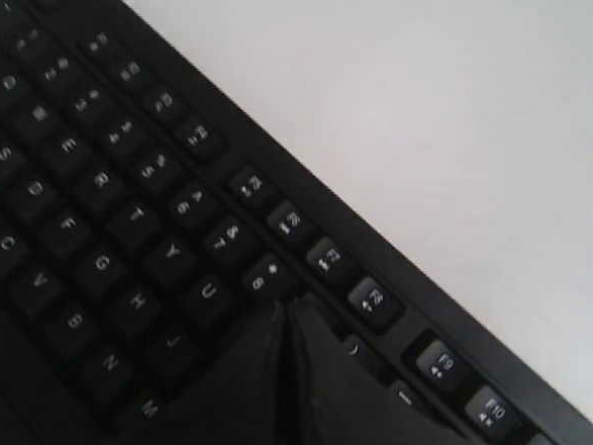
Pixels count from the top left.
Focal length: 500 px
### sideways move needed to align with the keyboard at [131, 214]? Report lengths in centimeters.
Roughly 5.1 centimeters to the left.

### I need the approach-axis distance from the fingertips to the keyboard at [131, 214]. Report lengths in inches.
I'd say 2.4 inches.

